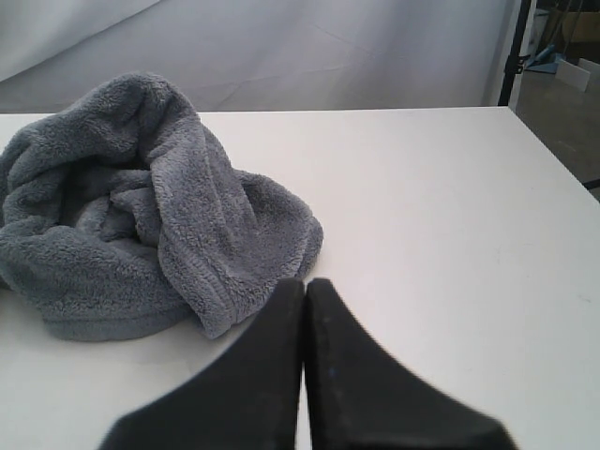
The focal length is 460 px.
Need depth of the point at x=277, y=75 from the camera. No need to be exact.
1.13 m

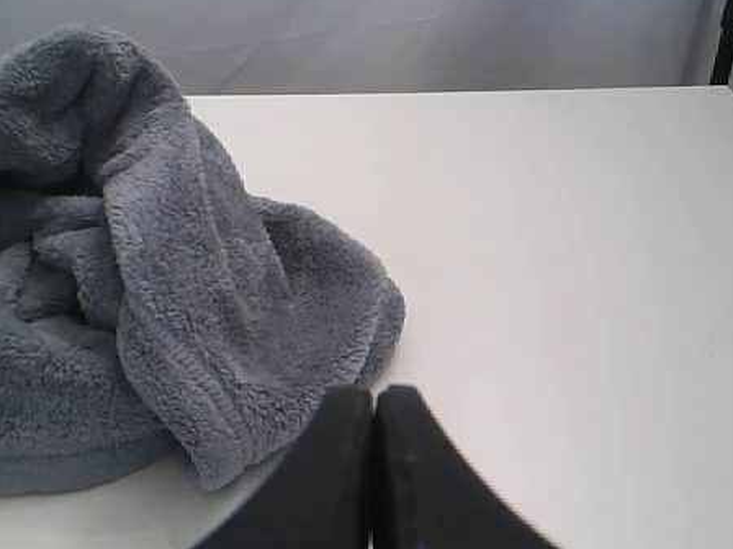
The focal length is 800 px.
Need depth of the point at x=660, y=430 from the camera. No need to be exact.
0.36 m

